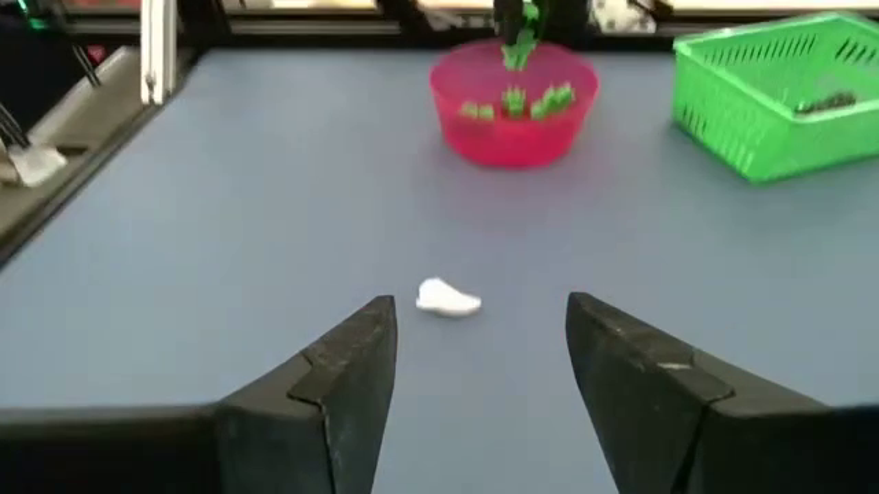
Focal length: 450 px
Report fingertip-to-pink bowl at column 511, row 102 range. Use centimeters. Roughly is fine.
28 centimeters.
